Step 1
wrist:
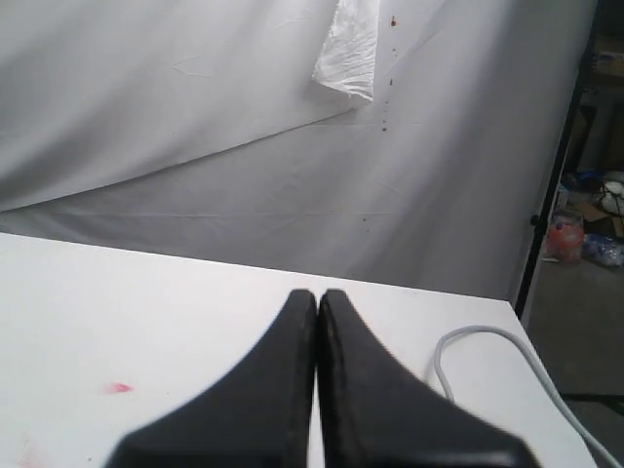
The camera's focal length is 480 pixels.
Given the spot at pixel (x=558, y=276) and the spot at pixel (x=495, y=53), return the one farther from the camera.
The spot at pixel (x=558, y=276).
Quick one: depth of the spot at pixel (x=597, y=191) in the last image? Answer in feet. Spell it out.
Ten feet.
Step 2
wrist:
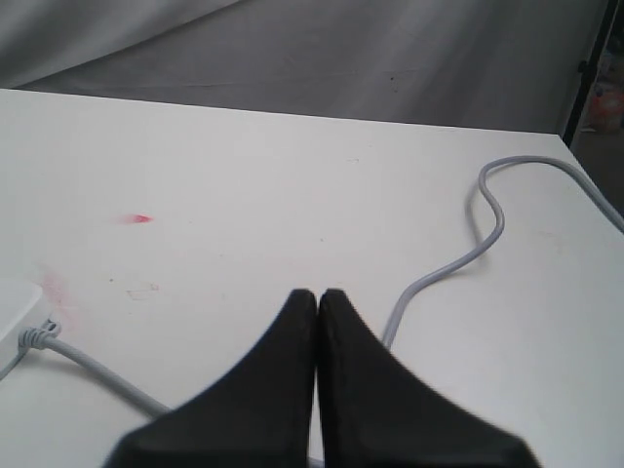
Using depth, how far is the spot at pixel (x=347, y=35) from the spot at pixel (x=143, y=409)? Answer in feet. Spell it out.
Three feet.
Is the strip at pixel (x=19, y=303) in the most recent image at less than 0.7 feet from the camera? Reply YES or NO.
NO.
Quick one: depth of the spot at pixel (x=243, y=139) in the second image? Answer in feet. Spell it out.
Two feet.
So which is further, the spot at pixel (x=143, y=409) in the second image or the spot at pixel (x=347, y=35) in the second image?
The spot at pixel (x=347, y=35) in the second image.
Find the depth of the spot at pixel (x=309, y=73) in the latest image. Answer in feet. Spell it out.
Four feet.
